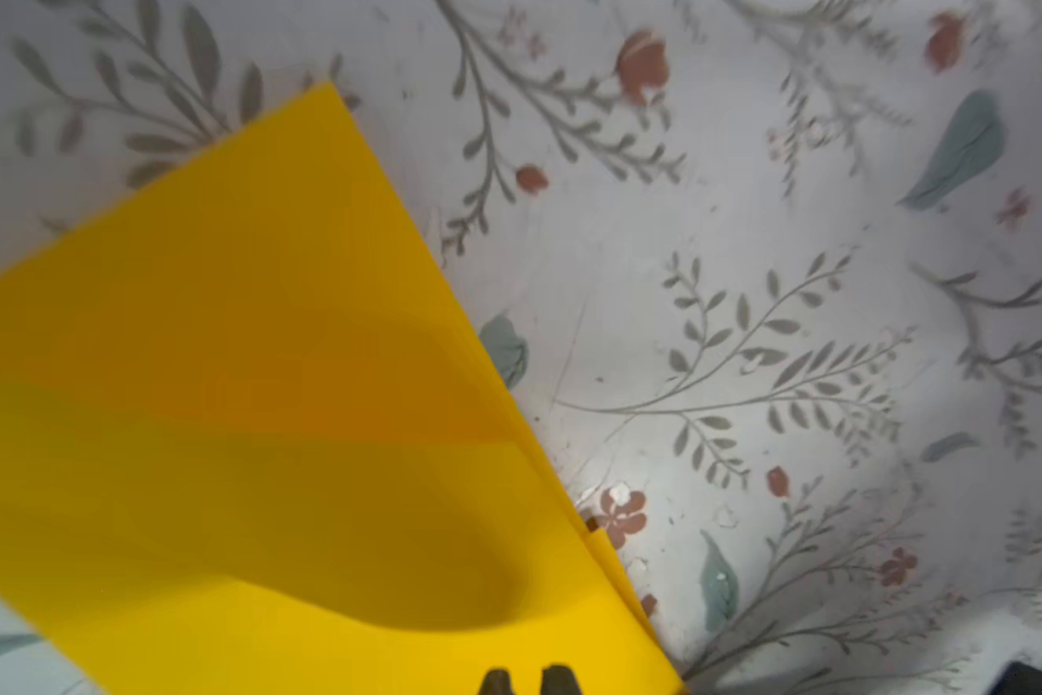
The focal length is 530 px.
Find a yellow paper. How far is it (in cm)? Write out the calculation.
Location: (204, 432)
Edges: (72, 659), (508, 395)
Apparent size = sqrt((508 - 72)**2 + (659 - 395)**2) = 510 px
Physical size ~ 10.0 cm
Distance from the camera = focal length * physical size / apparent size = 530 * 10.0 / 510 = 10.4 cm
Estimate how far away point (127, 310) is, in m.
0.091
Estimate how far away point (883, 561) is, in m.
0.166
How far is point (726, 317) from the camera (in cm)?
12.6
